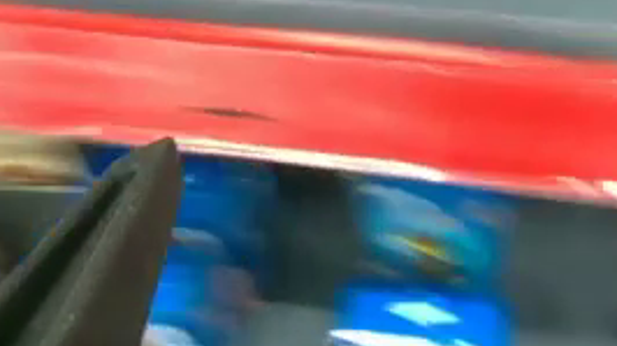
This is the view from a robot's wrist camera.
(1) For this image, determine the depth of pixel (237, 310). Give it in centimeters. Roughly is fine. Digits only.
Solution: 58
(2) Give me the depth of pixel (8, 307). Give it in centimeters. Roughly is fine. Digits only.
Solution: 9
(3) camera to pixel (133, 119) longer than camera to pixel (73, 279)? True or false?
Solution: true
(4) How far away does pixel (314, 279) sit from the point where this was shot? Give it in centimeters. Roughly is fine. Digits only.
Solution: 62
